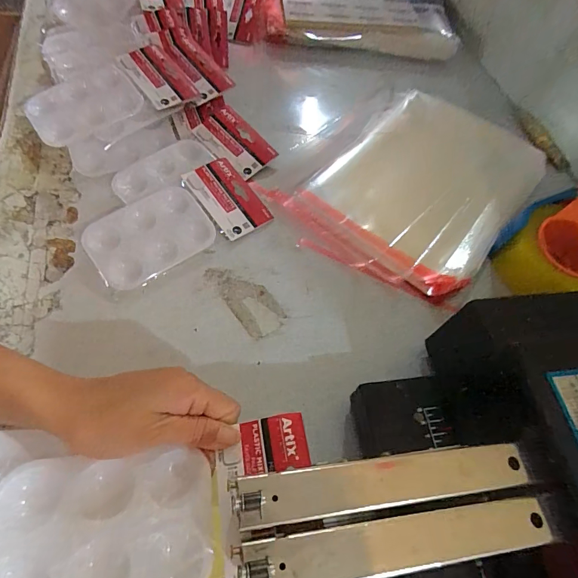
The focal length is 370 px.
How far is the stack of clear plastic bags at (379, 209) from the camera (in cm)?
47.9
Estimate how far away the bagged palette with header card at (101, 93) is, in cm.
44.8
